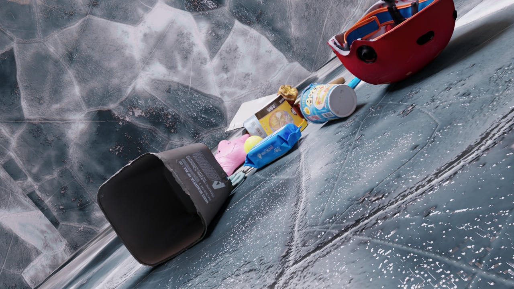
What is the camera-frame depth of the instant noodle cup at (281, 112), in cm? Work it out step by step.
Edges: (276, 97), (302, 130)
Actual size parallel to the image plane ≈ 11.9 cm
Size in the image = √((302 − 276)² + (130 − 97)²) = 42 px
Focal length ≈ 370 px
Depth = focal length × actual size / size in the image = 370 × 11.9 / 42 = 104.8 cm
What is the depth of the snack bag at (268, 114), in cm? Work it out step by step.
Edges: (251, 135), (290, 105)
Actual size parallel to the image plane ≈ 15.9 cm
Size in the image = √((290 − 251)² + (135 − 105)²) = 49 px
Depth = focal length × actual size / size in the image = 370 × 15.9 / 49 = 120.1 cm
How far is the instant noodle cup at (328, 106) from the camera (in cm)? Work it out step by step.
Edges: (299, 103), (356, 102)
Actual size parallel to the image plane ≈ 12.9 cm
Size in the image = √((356 − 299)² + (103 − 102)²) = 57 px
Depth = focal length × actual size / size in the image = 370 × 12.9 / 57 = 83.7 cm
